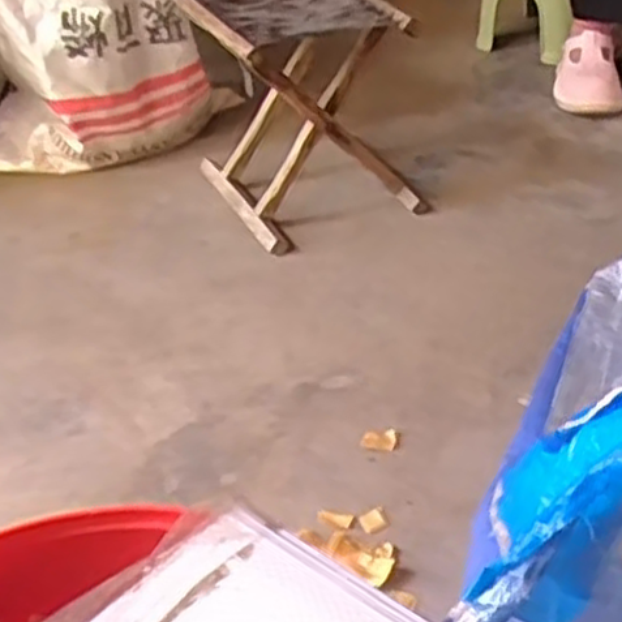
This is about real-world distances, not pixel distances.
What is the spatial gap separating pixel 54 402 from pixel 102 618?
2.392 feet

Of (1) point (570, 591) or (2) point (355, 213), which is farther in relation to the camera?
(2) point (355, 213)

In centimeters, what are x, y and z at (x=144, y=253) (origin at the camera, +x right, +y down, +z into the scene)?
(-23.6, -8.3, 138.4)

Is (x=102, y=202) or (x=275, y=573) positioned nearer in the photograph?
(x=275, y=573)

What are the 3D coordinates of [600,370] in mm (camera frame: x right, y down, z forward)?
(337, 70, 1030)

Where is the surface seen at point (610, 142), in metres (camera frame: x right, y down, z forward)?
(0.512, -0.288, 1.508)

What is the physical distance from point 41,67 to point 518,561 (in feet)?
3.96

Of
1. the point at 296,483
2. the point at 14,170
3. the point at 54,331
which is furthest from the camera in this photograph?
the point at 14,170

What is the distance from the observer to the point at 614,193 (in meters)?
1.37

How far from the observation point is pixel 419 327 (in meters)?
1.18

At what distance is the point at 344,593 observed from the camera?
425 millimetres

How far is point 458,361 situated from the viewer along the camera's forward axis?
3.683 ft

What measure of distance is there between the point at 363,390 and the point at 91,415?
308 millimetres

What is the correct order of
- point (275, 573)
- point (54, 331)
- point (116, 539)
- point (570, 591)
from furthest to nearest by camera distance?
point (54, 331) → point (570, 591) → point (116, 539) → point (275, 573)

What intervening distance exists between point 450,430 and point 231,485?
0.25 metres

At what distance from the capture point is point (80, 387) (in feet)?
3.73

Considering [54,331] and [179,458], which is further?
[54,331]

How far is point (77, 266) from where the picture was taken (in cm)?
134.0

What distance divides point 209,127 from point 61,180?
0.27 metres

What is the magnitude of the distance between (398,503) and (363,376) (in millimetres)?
225

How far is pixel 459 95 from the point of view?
1.81 meters

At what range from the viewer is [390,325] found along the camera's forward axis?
1.19m

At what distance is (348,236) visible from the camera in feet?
4.37
